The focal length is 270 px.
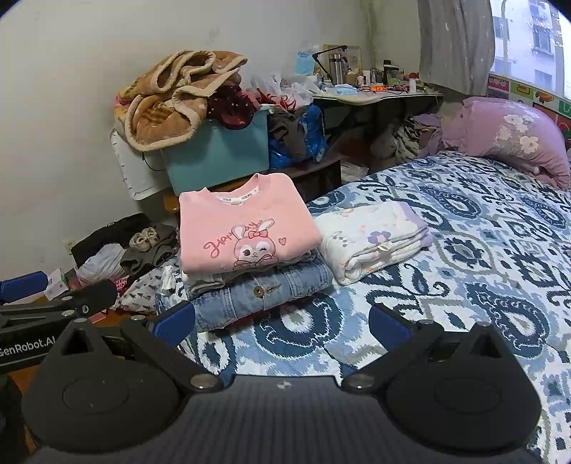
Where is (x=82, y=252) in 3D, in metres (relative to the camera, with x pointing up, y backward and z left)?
(-0.058, -1.086, 1.032)

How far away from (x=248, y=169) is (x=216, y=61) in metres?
0.505

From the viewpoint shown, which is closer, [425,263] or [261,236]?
[261,236]

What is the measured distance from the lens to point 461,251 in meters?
0.500

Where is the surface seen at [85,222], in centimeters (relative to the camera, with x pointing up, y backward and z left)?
(10.2, -111.7, 103.9)

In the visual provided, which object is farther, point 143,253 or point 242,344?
point 143,253

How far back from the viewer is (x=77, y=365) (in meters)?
0.049

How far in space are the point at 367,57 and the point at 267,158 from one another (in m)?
1.397

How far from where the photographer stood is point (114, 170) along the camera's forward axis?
1.108m

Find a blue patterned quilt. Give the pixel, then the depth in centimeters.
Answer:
(464,268), 46.0 centimeters

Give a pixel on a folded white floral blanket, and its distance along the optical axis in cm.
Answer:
(375, 239), 45.9 cm

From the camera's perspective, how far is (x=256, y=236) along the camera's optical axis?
0.370 m

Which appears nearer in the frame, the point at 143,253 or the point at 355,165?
the point at 143,253

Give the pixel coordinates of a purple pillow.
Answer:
(514, 136)

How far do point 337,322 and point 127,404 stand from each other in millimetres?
395

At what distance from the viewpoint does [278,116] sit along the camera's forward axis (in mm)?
1089

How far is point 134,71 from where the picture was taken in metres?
0.947

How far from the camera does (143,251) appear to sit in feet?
3.651

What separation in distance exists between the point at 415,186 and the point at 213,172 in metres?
0.753

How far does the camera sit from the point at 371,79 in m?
1.474
